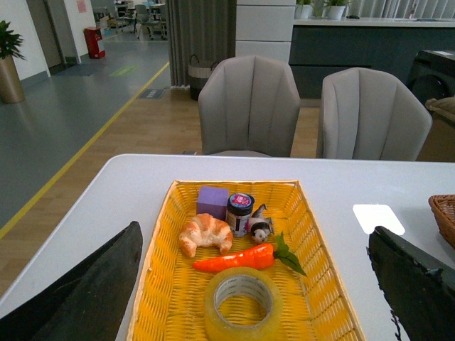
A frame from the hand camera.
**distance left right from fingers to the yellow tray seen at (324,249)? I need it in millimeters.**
right: 147 millimeters

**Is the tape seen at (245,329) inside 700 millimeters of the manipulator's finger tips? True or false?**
true

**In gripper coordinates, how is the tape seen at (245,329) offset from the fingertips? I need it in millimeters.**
right: 14 millimeters, down: 274 millimeters, forward: 130 millimeters

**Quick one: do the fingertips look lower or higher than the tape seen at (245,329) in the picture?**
higher

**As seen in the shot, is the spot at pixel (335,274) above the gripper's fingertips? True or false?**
false

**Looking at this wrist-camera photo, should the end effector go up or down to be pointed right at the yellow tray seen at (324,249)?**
down

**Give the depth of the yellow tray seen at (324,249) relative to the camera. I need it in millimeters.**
about 453 millimeters

